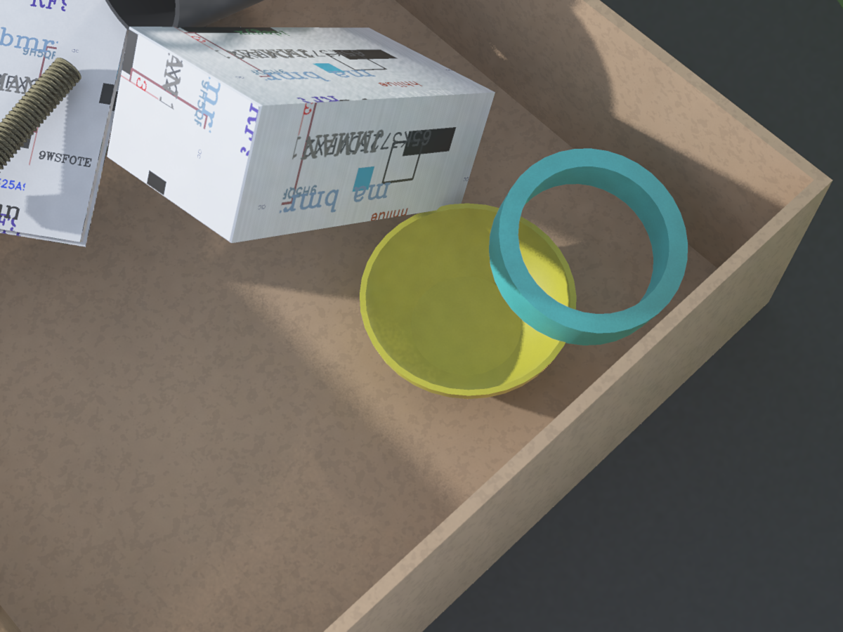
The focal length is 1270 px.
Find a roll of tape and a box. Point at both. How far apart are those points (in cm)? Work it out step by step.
Roll of tape: at (629, 189), depth ≈ 64.0 cm
Box: at (293, 126), depth ≈ 55.1 cm
Offset across the image ≈ 16.1 cm
Depth offset = 64.0 - 55.1 = 8.9 cm
Straight-line distance = √(offset across the image² + depth offset²) = √(16.1² + 8.9²) = 18.4 cm
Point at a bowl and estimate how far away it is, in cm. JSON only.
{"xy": [458, 303], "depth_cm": 67.4}
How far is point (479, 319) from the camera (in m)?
0.67
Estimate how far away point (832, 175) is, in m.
0.72
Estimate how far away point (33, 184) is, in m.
0.63
